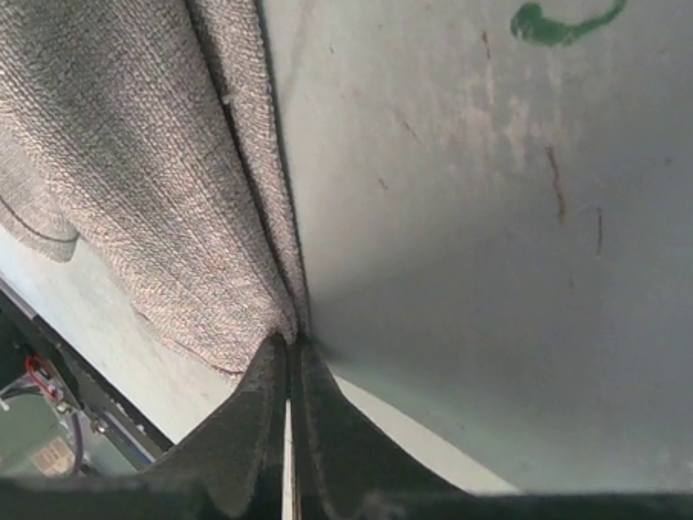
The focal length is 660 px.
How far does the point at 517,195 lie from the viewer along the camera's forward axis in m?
0.081

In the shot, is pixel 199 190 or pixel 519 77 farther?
pixel 199 190

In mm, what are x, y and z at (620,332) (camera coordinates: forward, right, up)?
(81, 33, -9)

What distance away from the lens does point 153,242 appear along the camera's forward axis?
0.138 meters

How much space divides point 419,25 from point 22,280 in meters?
0.429

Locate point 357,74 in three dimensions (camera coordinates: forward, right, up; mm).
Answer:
(89, 1, 25)

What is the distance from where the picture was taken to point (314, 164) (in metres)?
0.108

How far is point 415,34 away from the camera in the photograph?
7.9 centimetres

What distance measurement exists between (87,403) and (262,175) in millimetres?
463

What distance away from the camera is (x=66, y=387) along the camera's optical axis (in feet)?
1.693

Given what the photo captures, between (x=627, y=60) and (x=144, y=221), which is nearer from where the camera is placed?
(x=627, y=60)

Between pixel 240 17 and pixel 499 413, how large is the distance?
0.244 ft

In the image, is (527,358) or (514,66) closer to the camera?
(514,66)

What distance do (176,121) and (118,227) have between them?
0.032m

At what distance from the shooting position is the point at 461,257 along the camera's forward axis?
0.312ft

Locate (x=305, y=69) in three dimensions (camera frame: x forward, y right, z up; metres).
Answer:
(0.097, -0.006, 0.028)

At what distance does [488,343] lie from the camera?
0.101m

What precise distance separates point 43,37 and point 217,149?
0.112 feet

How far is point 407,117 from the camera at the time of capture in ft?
0.286

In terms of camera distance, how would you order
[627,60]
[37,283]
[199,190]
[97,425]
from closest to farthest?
1. [627,60]
2. [199,190]
3. [37,283]
4. [97,425]

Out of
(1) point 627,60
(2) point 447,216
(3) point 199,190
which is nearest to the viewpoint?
(1) point 627,60

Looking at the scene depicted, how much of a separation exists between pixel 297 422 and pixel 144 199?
0.198ft

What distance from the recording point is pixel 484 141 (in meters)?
0.080
